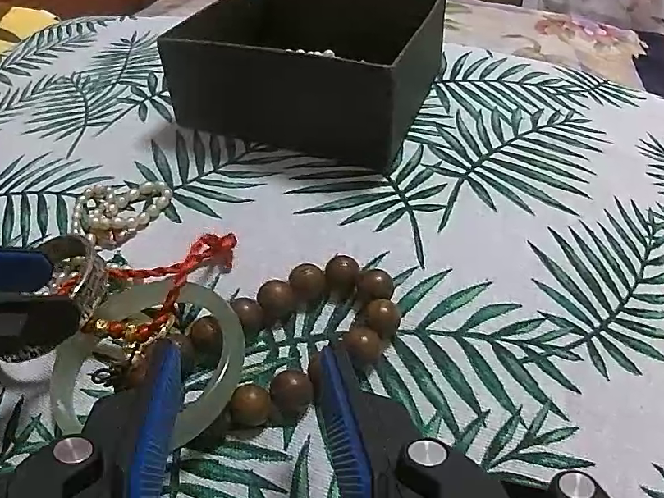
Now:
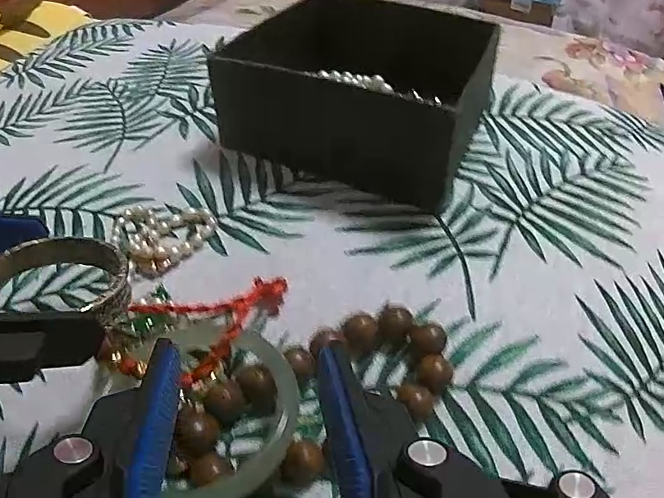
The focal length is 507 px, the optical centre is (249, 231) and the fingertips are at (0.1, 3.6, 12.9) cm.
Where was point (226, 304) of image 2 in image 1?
[179, 265]
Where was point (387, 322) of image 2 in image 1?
[333, 270]
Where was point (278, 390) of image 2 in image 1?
[224, 338]
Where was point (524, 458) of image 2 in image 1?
[479, 398]
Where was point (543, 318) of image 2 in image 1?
[495, 264]
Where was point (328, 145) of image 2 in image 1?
[277, 115]
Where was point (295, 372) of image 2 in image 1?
[242, 322]
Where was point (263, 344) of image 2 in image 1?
[213, 297]
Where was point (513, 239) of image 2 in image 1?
[462, 192]
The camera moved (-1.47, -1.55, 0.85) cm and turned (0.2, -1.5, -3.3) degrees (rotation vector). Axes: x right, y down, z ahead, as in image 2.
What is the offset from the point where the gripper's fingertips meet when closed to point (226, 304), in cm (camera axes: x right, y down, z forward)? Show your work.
In image 1: (179, 265)
Lens distortion: small
Corrected for the turn = (179, 265) rotated by (-0.2, 1.5, 3.3) degrees = (191, 263)
Disparity in y = 263 - 304 = -41 px
Pixels from centre = 263 - 231 = 32 px
Depth = (focal length × move down - pixels from centre × move ahead) / disparity = (507 × (-1.55) - 32 × 0.85) / (-41) = (-785.85 - 27.2) / (-41) = -813.05 / (-41) = 19.8 cm
Right of the camera = (x - centre x) × depth / focal length = (226 - 249) × 19.8 / 507 = -0.9 cm
Down from the camera = (y - centre y) × depth / focal length = (304 - 231) × 19.8 / 507 = 2.9 cm
Offset = (right, down, depth) - fingertips = (-0.9, 2.9, 19.8) - (0.1, 3.6, 12.9) = (-1.0, -0.7, 6.9) cm
Between the fingers? no
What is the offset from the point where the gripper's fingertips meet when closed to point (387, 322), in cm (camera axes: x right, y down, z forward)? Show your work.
In image 1: (333, 270)
Lens distortion: small
Corrected for the turn = (333, 270) rotated by (-0.2, 1.5, 3.3) degrees = (344, 277)
Disparity in y = 277 - 322 = -45 px
Pixels from centre = 277 - 231 = 46 px
Depth = (focal length × move down - pixels from centre × move ahead) / disparity = (507 × (-1.55) - 46 × 0.85) / (-45) = (-785.85 - 39.1) / (-45) = -824.95 / (-45) = 18.3 cm
Right of the camera ≈ 5.2 cm
Down from the camera ≈ 3.4 cm
Offset = (right, down, depth) - fingertips = (5.2, 3.4, 18.3) - (0.1, 3.6, 12.9) = (5.1, -0.2, 5.4) cm
Between the fingers? no
